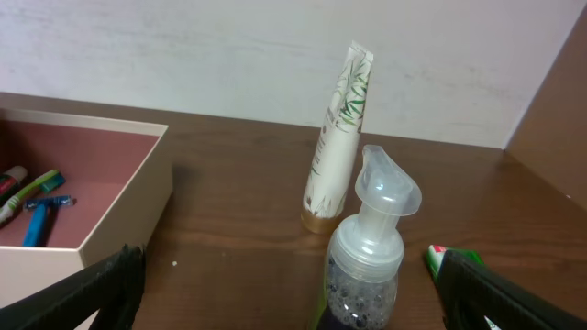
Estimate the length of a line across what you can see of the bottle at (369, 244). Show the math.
Physical span ≈ 4.2 cm
Edge pixels: (333, 235), (403, 253)
Span in pixels = sqrt((403 - 333)^2 + (253 - 235)^2) = 72 px
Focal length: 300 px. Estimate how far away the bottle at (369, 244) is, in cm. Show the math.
Depth = focal length * physical span / span in pixels = 300 * 4.2 / 72 = 17.5 cm
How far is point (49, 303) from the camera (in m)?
0.06
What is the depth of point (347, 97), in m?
0.27
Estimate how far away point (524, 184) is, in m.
0.54
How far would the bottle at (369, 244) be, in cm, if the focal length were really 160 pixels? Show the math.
Depth = focal length * physical span / span in pixels = 160 * 4.2 / 72 = 9.3 cm
